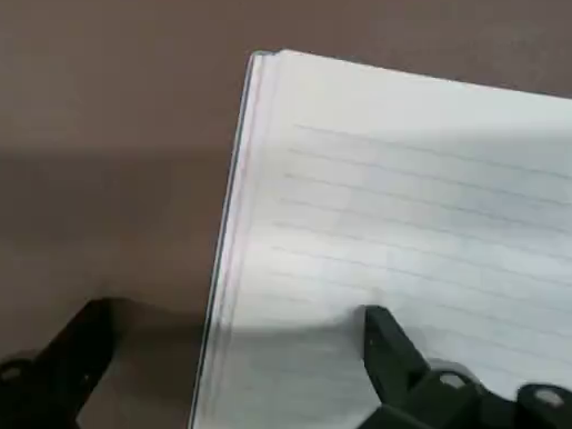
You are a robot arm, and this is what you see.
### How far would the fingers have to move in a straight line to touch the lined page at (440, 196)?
7.9 cm

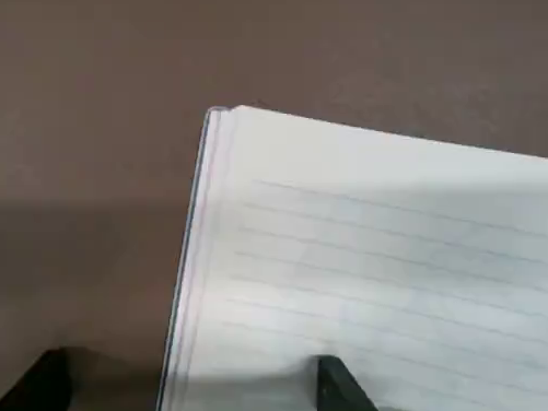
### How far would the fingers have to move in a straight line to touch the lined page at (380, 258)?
7.4 cm

